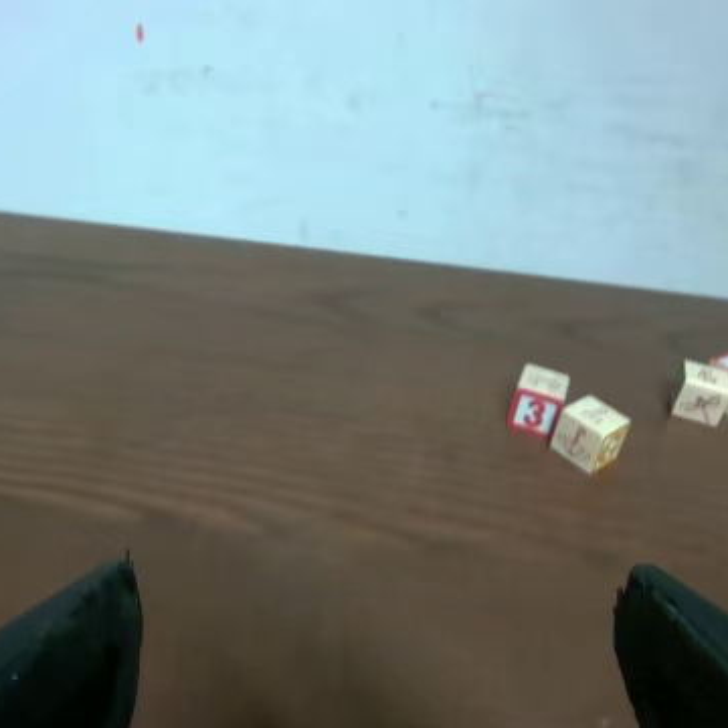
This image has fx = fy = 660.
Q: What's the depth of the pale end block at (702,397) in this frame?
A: approximately 0.432 metres
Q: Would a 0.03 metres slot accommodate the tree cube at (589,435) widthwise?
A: no
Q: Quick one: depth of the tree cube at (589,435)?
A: approximately 0.378 metres
